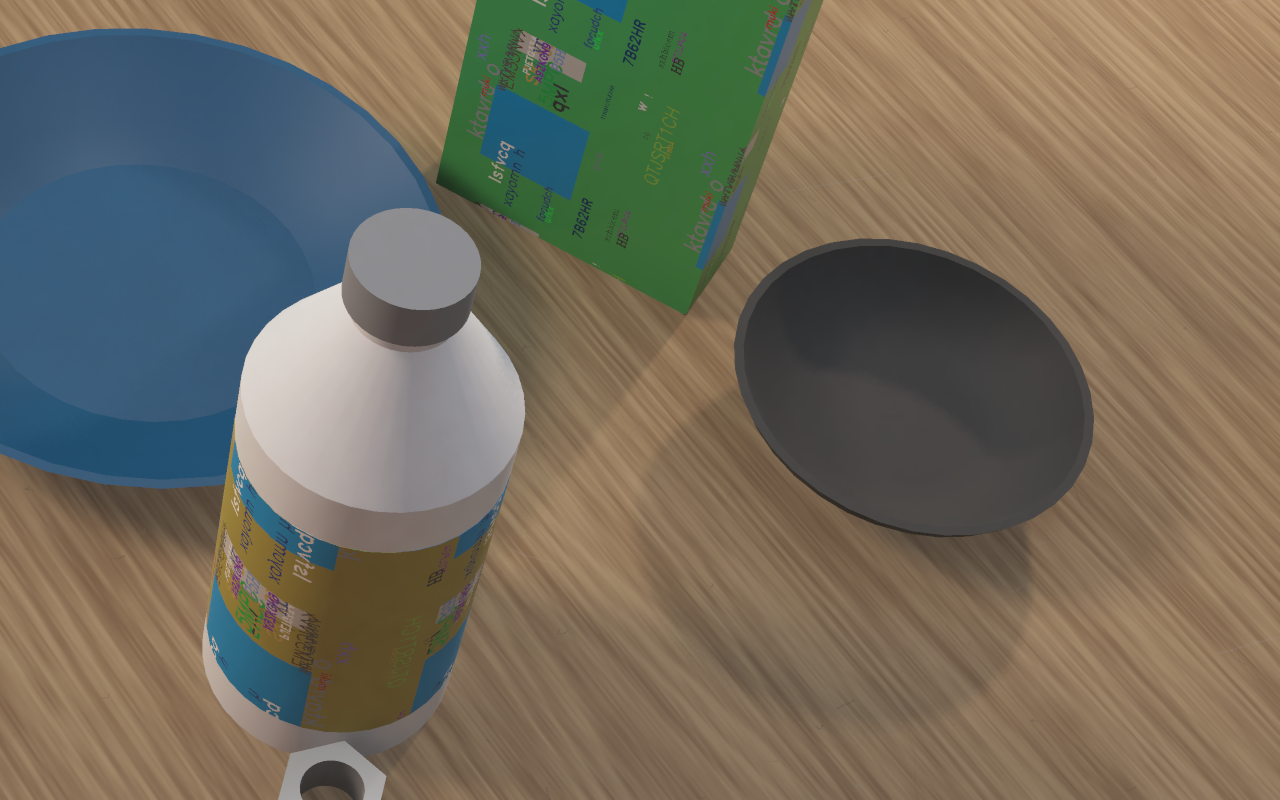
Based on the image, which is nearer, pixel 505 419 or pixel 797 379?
pixel 505 419

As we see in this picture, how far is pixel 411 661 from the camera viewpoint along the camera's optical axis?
2.106 feet

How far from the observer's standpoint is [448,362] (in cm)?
57.6

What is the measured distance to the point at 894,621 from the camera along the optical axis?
0.739 m

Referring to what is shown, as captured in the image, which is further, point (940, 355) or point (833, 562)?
point (940, 355)

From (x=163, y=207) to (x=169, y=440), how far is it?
0.092 metres

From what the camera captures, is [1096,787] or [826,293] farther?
[826,293]

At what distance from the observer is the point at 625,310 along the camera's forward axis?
790 mm

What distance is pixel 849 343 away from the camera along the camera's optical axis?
0.796 metres

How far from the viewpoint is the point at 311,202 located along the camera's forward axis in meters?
0.778

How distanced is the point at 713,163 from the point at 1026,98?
19.1 cm

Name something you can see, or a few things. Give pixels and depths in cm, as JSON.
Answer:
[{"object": "bowl", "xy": [913, 388], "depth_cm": 79.1}]

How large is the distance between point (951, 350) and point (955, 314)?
0.012 m

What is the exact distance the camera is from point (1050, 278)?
83.9 centimetres

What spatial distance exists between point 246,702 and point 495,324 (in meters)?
0.165

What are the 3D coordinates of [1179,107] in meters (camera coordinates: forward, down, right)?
(0.906, -0.105, 0.194)

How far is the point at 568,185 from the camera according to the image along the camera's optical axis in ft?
2.553

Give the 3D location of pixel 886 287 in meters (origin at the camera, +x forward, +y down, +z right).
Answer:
(0.802, -0.036, 0.079)
